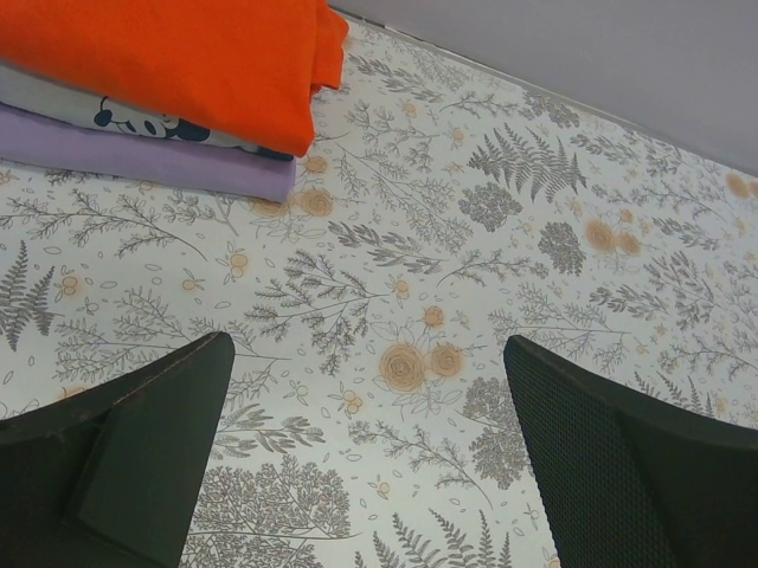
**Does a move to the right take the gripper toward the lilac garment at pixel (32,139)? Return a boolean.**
false

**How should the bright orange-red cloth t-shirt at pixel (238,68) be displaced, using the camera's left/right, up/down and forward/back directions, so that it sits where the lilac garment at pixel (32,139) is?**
left 14.5 cm, down 5.0 cm, back 0.2 cm

